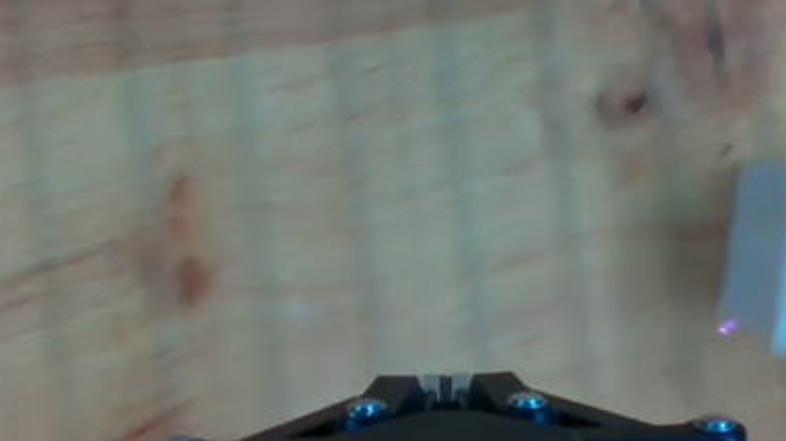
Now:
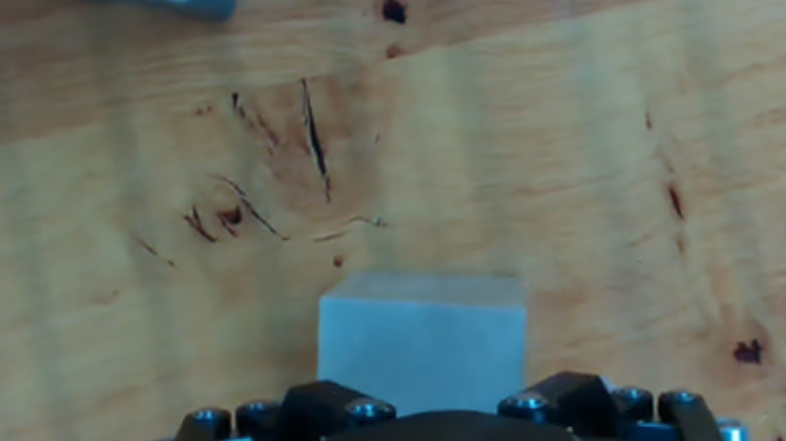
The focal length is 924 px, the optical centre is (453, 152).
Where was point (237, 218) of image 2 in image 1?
[639, 105]
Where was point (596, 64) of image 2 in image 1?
out of view
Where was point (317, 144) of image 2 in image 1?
[717, 43]
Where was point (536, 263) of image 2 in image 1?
out of view
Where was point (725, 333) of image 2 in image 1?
out of view
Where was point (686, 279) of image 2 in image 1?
out of view
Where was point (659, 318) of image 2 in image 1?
out of view
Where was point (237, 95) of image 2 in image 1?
out of view
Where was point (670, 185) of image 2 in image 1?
out of view
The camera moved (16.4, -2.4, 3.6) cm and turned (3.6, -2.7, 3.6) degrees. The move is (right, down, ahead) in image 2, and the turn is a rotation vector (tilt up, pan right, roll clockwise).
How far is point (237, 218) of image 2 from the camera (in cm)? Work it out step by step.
In image 1: (639, 105)
Lens distortion: small
With the camera's turn undone = (639, 105) rotated by (-3.6, 2.7, -3.6) degrees = (683, 150)
Disparity in x = 683 - 237 = 446 px
Pixels from centre = 683 - 453 = 230 px
Depth = (focal length · move right - pixels from centre · move ahead) / disparity = (924 · 16.4 - 230 · 3.6) / 446 = (15153.6 - 828) / 446 = 14325.6 / 446 = 32.1 cm
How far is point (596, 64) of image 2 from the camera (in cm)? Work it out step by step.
In image 1: out of view, so can't triangulate
Depth by eye ≈ 31.7 cm
